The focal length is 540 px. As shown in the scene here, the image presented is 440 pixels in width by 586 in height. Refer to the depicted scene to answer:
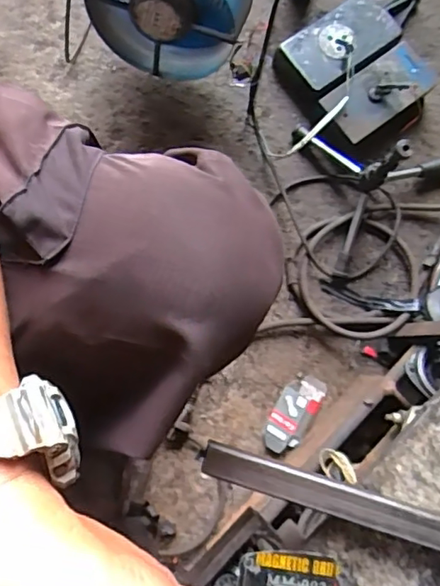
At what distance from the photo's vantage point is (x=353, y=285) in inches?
30.64

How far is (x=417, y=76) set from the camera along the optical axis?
75.8 centimetres

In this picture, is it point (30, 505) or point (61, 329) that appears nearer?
point (30, 505)

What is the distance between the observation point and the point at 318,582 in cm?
44.3

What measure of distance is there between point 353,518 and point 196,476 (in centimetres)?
34.1

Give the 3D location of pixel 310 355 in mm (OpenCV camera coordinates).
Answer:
(120, 81, 765)

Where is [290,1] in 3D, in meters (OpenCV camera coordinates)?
(0.110, -0.452, 0.803)

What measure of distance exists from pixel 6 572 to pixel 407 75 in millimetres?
763

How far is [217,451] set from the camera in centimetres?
43.3

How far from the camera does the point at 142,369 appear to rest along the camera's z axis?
0.284m

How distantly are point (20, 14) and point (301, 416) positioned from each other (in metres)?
0.707

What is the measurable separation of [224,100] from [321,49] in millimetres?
154

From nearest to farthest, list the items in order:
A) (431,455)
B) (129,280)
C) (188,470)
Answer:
(129,280)
(431,455)
(188,470)

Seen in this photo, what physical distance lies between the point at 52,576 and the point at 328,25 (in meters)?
0.766

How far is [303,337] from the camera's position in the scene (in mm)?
764

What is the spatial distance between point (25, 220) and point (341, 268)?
0.565 metres

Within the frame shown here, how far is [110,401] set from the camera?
298mm

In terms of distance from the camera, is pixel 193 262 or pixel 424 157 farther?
pixel 424 157

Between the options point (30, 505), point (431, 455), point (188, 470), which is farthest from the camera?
point (188, 470)

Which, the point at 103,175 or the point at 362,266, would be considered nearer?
the point at 103,175

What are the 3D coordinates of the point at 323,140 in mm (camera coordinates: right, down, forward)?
(145, -215, 757)

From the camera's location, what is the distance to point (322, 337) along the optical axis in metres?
0.766

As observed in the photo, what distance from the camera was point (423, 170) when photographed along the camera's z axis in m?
0.769
